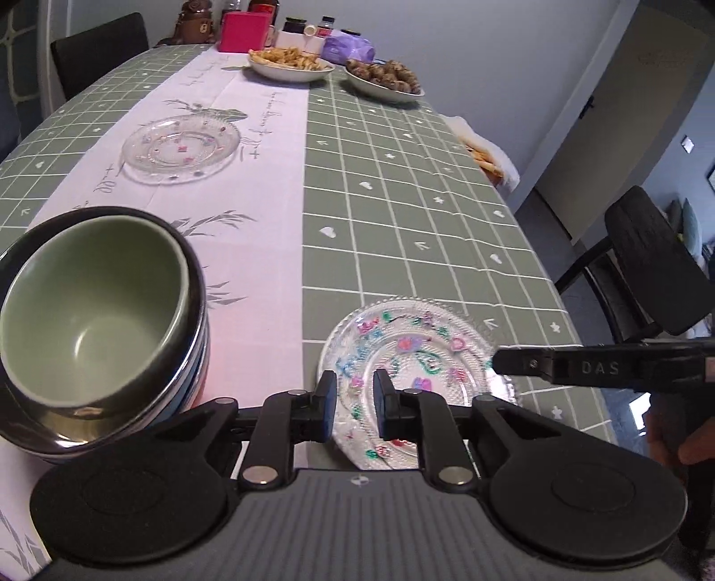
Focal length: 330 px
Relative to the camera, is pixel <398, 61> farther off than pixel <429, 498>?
Yes
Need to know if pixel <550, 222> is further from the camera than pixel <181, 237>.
Yes
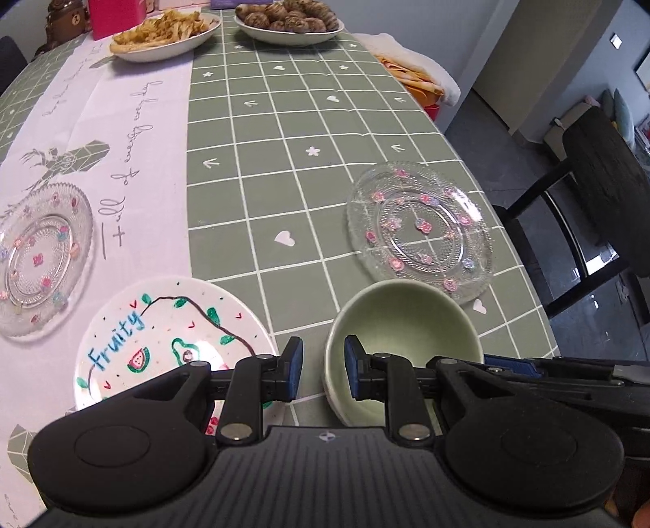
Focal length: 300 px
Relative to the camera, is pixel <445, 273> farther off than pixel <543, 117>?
No
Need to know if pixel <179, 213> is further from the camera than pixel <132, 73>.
No
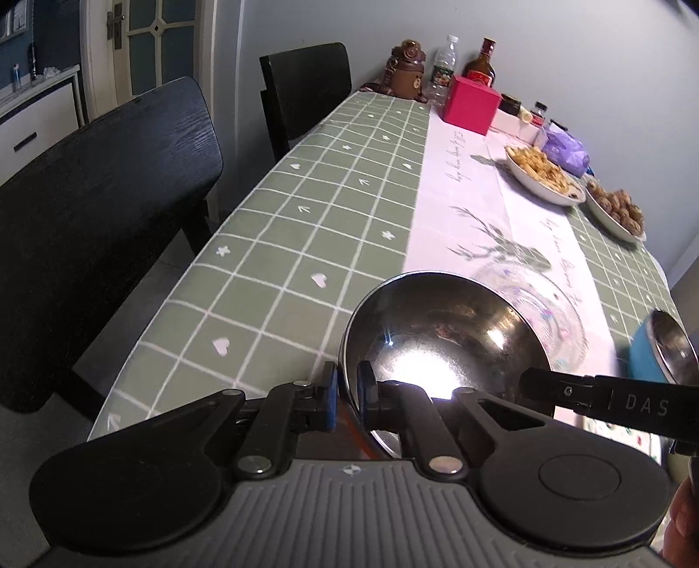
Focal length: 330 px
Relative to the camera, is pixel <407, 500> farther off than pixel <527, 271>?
No
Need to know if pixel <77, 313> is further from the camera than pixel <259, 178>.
No
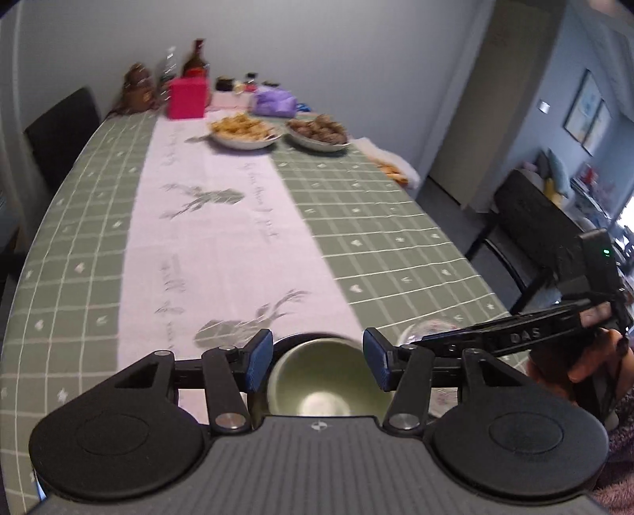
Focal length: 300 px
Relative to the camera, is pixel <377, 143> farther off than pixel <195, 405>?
Yes
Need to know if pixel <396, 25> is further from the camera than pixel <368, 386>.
Yes
